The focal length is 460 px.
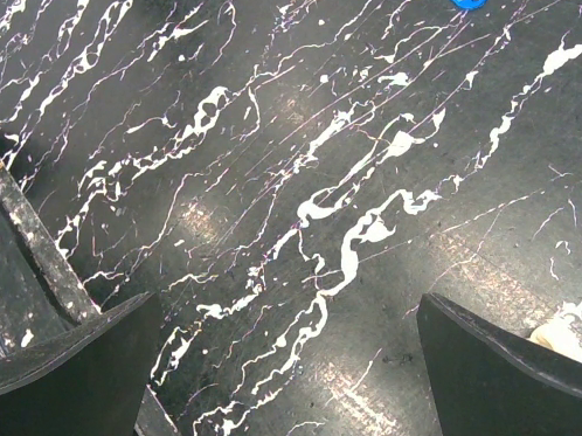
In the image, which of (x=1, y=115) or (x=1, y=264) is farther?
(x=1, y=115)

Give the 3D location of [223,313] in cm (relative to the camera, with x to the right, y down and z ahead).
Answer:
(-4.9, 6.9, 32.9)

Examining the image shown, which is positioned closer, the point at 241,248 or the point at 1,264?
the point at 241,248

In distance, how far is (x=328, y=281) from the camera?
307mm

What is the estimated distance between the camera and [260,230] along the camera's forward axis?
1.099ft

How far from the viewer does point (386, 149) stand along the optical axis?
1.034 ft

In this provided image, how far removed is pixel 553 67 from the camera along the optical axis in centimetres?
28.9

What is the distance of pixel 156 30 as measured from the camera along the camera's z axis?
423 mm

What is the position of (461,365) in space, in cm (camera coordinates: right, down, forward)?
(4.2, 3.7, 11.2)

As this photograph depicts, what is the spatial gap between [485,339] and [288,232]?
232mm

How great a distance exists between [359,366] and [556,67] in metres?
0.225

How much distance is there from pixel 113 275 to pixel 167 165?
0.329ft

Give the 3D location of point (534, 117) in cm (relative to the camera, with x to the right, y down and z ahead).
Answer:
(15.1, -6.2, 28.5)

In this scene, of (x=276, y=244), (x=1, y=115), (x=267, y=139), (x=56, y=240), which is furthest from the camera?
(x=1, y=115)

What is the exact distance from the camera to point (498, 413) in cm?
9.1

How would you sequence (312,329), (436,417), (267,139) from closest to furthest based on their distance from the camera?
(436,417) → (312,329) → (267,139)

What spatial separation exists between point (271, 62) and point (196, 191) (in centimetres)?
11.7

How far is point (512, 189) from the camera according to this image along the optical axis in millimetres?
279

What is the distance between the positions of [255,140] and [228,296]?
0.120 metres

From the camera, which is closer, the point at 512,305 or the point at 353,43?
the point at 512,305

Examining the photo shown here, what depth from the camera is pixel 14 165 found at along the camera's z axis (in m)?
0.450

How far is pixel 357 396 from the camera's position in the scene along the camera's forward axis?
281mm

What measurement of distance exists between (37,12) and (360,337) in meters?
0.474
